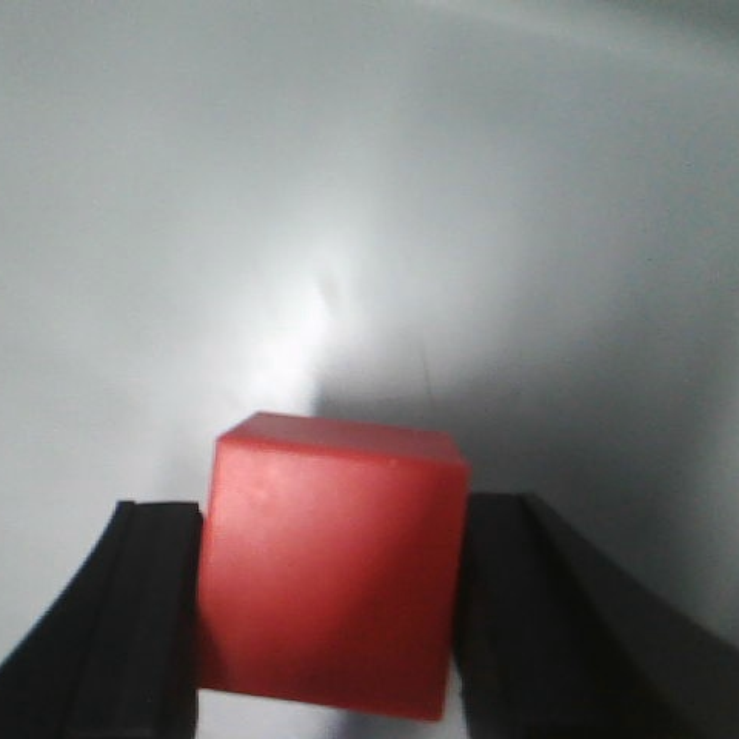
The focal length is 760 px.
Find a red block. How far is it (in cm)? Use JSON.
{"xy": [333, 530], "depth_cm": 9.8}
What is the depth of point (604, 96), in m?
0.167
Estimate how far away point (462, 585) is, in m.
0.103
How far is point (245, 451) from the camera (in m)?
0.098
